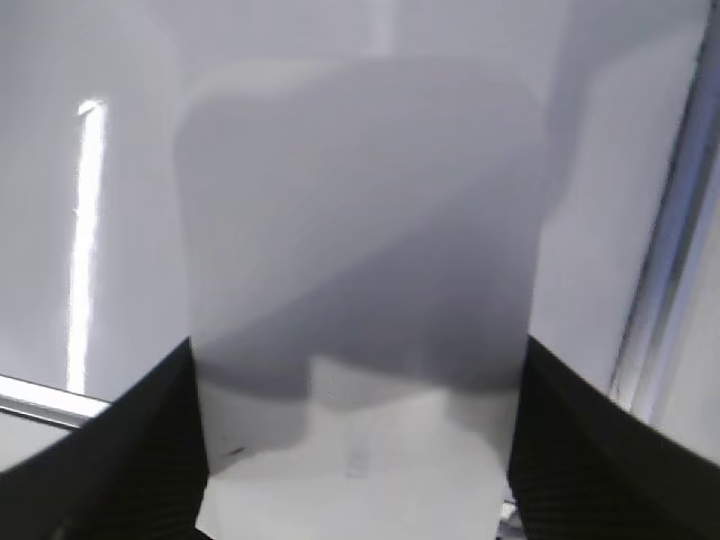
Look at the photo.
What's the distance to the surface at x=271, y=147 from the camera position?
92 millimeters
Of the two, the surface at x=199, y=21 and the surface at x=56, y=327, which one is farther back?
The surface at x=56, y=327
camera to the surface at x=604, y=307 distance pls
231 millimeters
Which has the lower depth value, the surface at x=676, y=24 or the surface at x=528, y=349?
The surface at x=528, y=349
